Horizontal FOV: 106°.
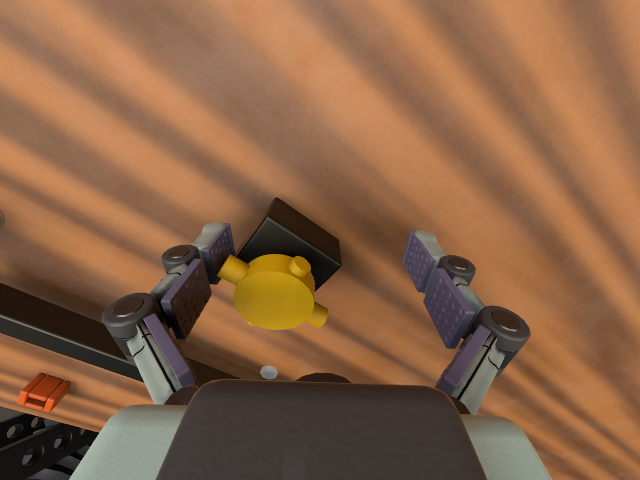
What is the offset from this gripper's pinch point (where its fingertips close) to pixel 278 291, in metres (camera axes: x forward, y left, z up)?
(-0.025, 0.020, -0.022)

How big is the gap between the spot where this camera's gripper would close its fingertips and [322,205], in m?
0.027

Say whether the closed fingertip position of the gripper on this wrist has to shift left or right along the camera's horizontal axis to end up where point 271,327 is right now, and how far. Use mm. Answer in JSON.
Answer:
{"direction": "left", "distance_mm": 26}

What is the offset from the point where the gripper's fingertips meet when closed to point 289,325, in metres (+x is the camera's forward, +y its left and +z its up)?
(-0.013, 0.016, -0.043)

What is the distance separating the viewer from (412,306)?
0.195 metres

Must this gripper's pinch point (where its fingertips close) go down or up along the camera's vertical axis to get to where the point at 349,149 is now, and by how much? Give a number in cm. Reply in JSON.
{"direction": "up", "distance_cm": 5.3}

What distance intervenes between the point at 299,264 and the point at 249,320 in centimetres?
4.3

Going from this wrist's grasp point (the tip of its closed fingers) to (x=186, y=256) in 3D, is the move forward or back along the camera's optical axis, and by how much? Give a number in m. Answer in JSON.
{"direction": "back", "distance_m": 0.035}

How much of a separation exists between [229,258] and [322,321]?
0.191 feet

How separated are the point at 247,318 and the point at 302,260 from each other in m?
0.043

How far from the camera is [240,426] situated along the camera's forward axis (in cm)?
2.4

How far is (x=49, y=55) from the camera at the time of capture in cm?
11.4

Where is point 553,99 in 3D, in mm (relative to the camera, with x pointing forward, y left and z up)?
(121, -118, 71)

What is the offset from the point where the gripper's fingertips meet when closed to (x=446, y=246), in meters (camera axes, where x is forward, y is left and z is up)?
(0.026, -0.088, -0.002)

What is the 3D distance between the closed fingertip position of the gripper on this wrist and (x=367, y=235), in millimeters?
40

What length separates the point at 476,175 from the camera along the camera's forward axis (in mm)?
141

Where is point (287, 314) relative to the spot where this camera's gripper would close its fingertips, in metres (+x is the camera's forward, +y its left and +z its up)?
(-0.017, 0.017, -0.036)

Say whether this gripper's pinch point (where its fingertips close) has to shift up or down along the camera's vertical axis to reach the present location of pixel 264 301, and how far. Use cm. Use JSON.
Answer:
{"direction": "down", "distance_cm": 2.8}

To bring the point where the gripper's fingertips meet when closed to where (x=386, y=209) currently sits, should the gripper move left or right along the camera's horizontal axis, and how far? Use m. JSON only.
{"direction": "right", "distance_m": 0.043}

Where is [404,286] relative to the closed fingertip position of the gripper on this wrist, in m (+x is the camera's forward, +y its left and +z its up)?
(0.045, -0.065, -0.033)
